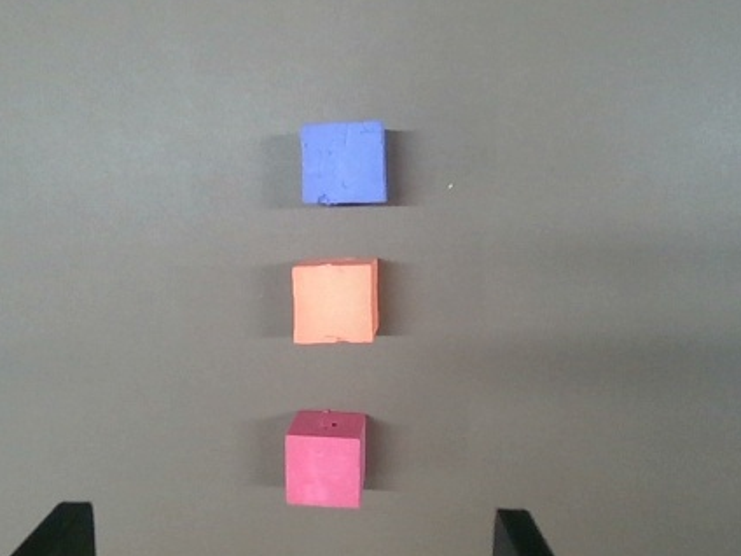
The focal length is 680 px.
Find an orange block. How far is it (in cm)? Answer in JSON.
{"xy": [336, 303], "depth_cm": 51.9}
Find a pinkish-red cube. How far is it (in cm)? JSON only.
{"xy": [327, 460], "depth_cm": 54.0}
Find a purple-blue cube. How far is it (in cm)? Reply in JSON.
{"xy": [345, 163], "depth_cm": 50.4}
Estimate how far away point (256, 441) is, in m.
0.606
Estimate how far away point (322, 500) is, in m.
0.545
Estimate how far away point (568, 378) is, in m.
0.566
